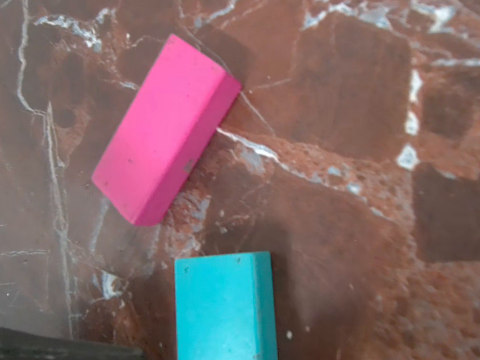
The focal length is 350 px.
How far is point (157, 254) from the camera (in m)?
0.136
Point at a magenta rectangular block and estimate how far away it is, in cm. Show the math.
Position in the image: (164, 129)
Opposite edges: (117, 209), (209, 57)
Size in the image = √((209 - 117)² + (209 - 57)²) = 178 px
True size ≈ 6.0 cm
Distance from the camera = focal length · true size / size in the image = 350 · 6.0 / 178 = 11.8 cm
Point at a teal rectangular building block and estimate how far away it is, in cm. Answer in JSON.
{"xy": [223, 308], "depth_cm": 10.5}
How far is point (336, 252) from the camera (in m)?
0.108
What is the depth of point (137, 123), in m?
0.128
